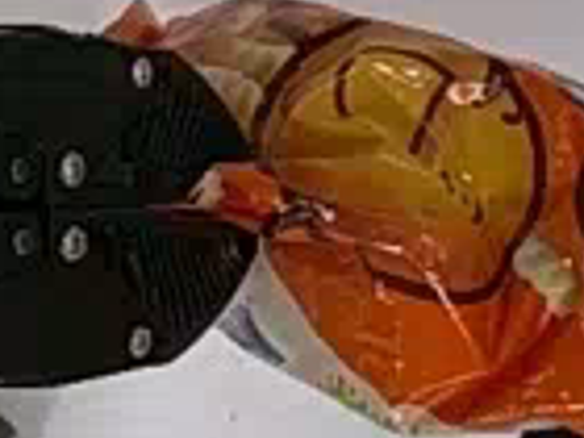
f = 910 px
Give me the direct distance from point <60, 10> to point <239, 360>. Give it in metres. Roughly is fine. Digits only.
0.17

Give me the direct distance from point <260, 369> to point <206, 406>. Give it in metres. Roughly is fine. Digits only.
0.03

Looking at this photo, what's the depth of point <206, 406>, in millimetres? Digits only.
422

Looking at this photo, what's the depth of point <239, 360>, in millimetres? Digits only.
418

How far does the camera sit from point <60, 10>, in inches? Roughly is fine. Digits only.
12

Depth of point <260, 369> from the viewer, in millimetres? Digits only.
425

